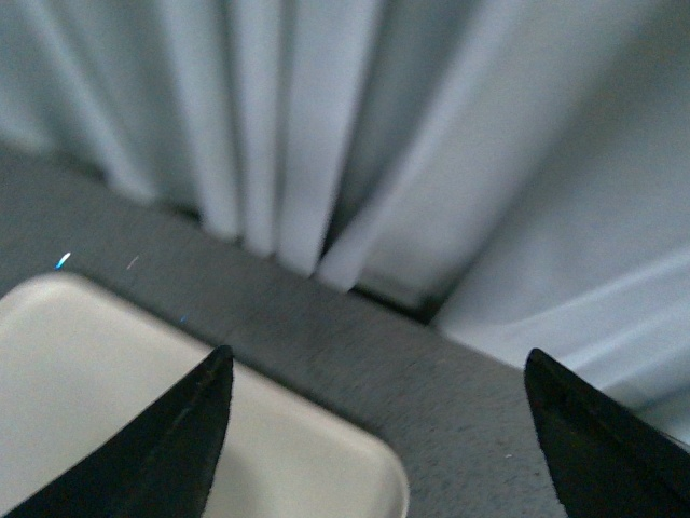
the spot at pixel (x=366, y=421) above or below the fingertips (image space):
below
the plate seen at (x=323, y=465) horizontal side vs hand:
left
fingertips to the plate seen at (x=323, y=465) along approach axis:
9.3 cm
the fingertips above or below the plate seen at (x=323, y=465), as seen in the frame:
above
